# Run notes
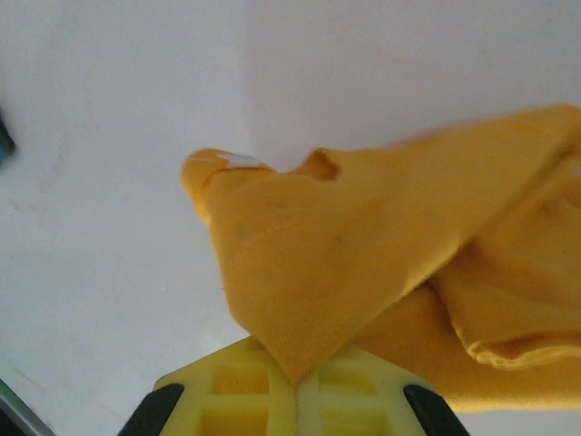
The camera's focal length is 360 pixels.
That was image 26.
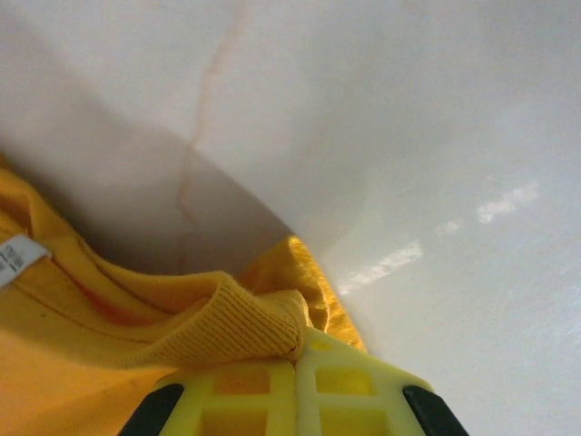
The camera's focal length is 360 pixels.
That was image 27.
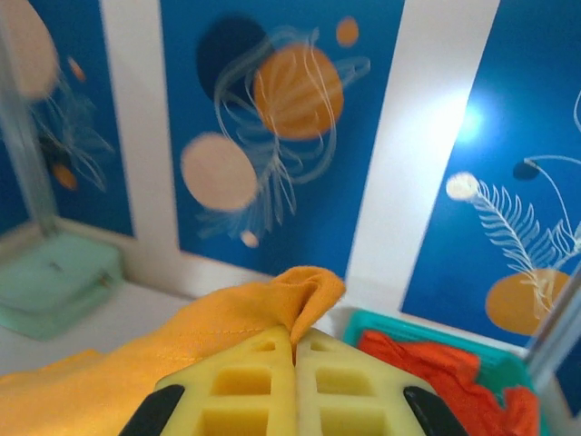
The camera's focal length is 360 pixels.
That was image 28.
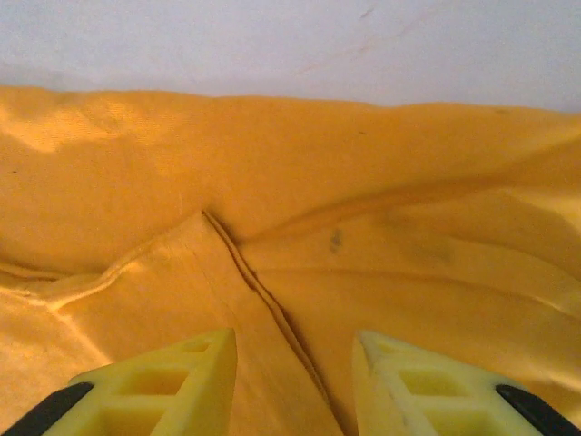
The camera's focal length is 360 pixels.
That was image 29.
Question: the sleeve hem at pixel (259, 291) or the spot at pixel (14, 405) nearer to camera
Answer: The sleeve hem at pixel (259, 291) is in front.

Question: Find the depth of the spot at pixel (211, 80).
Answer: It's 14.3 cm away.

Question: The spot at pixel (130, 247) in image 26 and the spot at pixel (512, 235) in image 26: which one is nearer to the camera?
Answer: The spot at pixel (512, 235) in image 26 is nearer the lens.

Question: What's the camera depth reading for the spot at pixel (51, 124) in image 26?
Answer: 34.2 cm, roughly.

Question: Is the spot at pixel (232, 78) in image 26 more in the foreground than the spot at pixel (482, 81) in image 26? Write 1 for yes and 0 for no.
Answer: 0

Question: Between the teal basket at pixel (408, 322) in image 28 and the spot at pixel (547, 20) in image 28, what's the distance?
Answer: About 57.7 cm apart.

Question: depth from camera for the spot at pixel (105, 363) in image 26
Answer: The spot at pixel (105, 363) in image 26 sits about 30.5 cm away.

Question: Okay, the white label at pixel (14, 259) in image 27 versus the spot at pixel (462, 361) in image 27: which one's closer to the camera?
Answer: The white label at pixel (14, 259) in image 27 is closer to the camera.

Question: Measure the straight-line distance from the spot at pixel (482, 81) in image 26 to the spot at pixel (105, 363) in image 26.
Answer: Best guess: 37.1 cm.

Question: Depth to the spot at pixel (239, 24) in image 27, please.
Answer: It's about 9.9 cm away.

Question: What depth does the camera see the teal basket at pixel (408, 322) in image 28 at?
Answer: Around 76.8 cm.

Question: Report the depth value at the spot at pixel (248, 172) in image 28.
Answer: Maybe 72.2 cm.

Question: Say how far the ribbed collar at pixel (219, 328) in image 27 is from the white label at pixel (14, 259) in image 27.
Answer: approx 8.1 cm

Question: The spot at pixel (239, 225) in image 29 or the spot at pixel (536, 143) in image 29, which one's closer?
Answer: It looks like the spot at pixel (536, 143) in image 29 is nearer.

